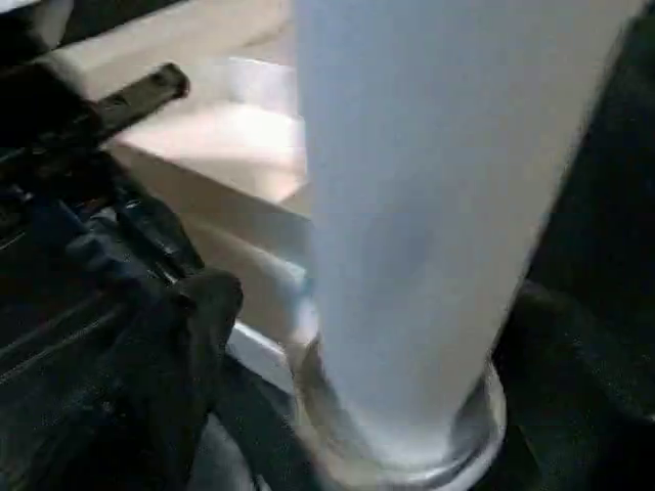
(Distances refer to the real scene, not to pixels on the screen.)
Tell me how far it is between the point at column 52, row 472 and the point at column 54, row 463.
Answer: That's roughly 0.1 centimetres.
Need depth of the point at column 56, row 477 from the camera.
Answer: 5.0 centimetres.
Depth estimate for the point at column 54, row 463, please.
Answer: 5.1 centimetres.
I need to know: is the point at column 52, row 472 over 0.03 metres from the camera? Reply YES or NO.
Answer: YES
